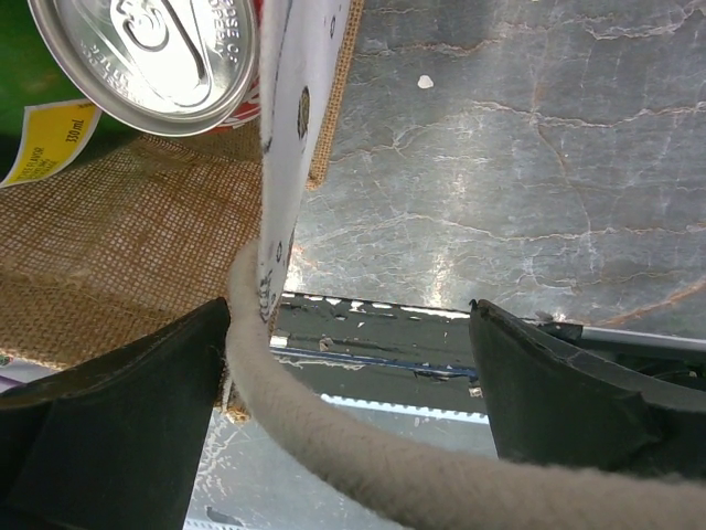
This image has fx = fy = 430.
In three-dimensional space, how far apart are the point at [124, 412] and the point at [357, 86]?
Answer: 182 millimetres
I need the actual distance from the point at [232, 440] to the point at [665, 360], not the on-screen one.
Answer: 395 millimetres
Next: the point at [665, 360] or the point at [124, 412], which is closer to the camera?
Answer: The point at [124, 412]
